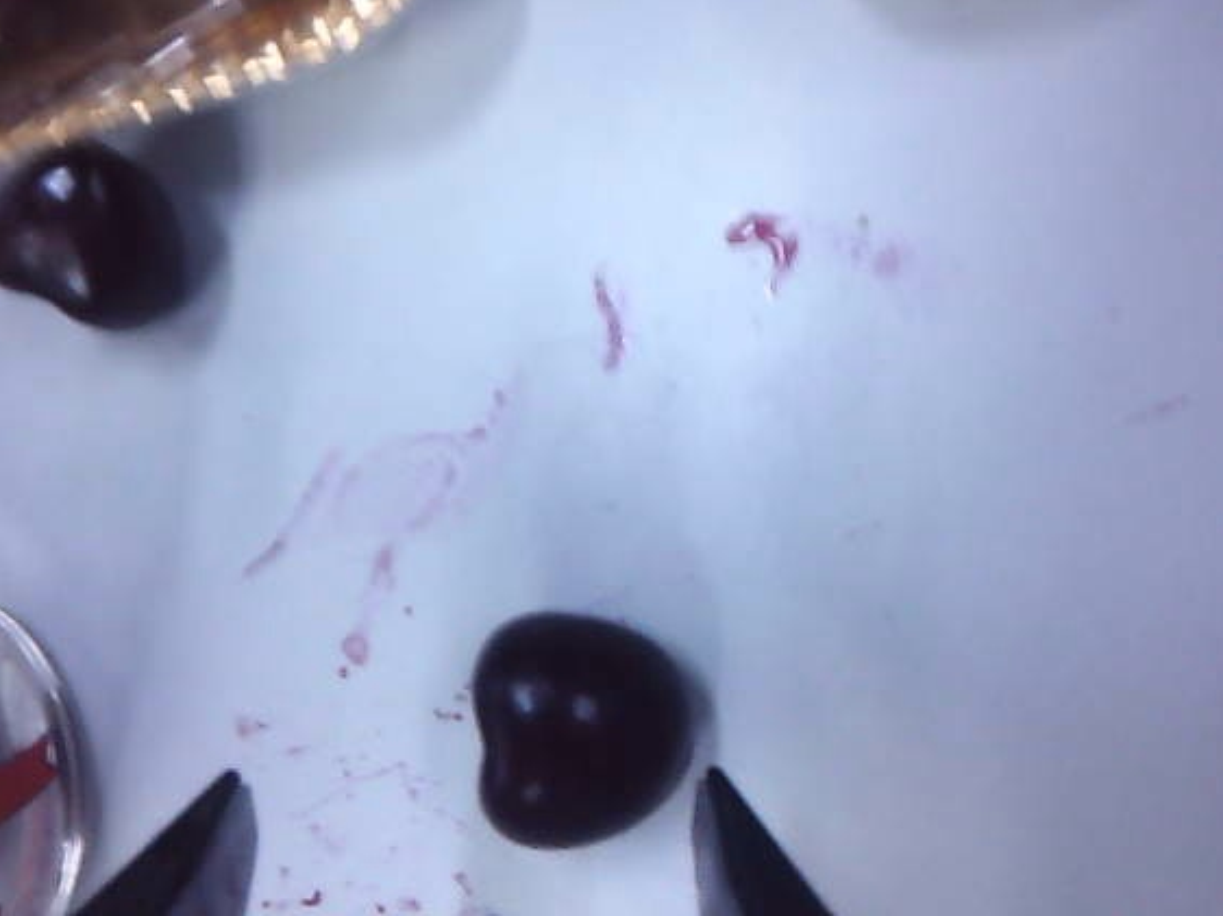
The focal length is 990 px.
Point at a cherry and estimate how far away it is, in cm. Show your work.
Pixel: (577, 725)
Edge pixels: (482, 735), (695, 721)
Size in the image = sqrt((695 - 482)**2 + (735 - 721)**2) = 213 px
Real size ~ 2.7 cm
Depth = focal length * real size / size in the image = 990 * 2.7 / 213 = 12.5 cm
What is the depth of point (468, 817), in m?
0.141
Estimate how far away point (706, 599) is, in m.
0.135
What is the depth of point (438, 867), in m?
0.141
